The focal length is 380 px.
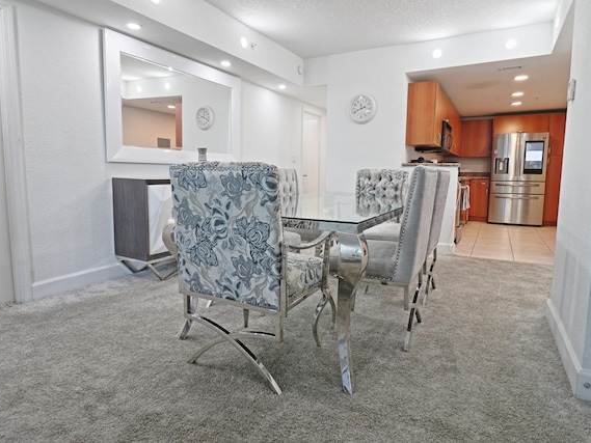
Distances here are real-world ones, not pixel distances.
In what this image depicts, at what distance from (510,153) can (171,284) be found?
21.9ft

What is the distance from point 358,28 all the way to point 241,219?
343 cm

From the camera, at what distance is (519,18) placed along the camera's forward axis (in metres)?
3.66

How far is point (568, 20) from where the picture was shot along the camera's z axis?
9.47ft

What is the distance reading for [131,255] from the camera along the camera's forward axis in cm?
314

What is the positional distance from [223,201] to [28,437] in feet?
3.39

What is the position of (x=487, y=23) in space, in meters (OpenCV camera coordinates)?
(1.96, -2.02, 3.82)

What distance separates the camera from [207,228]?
1511 millimetres

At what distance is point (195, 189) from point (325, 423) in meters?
1.00

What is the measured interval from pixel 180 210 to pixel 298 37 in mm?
3492

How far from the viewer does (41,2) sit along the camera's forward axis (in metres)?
2.62

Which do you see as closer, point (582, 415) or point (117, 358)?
point (582, 415)

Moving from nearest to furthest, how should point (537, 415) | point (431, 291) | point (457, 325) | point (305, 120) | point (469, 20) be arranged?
1. point (537, 415)
2. point (457, 325)
3. point (431, 291)
4. point (469, 20)
5. point (305, 120)

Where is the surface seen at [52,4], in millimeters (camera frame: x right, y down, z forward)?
(-1705, -1523, 2664)

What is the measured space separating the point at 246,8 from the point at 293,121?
2.48 meters

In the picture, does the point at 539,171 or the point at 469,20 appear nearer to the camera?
the point at 469,20

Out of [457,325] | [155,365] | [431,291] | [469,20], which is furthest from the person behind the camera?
[469,20]

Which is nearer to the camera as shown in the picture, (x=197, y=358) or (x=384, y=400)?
(x=384, y=400)

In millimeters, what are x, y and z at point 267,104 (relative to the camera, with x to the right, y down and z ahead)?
(-396, -1660, 5334)

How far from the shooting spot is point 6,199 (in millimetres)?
2585

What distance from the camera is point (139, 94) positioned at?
3.37m

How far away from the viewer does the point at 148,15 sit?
9.46ft

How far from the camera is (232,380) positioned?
165 cm
